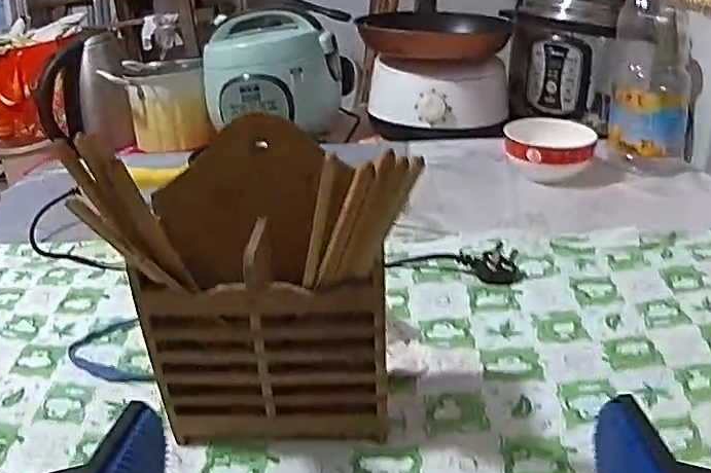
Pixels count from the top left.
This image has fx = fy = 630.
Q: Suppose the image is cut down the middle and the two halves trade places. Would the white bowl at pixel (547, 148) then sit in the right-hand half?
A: No
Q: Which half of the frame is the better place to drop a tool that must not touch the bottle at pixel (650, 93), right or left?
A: Left
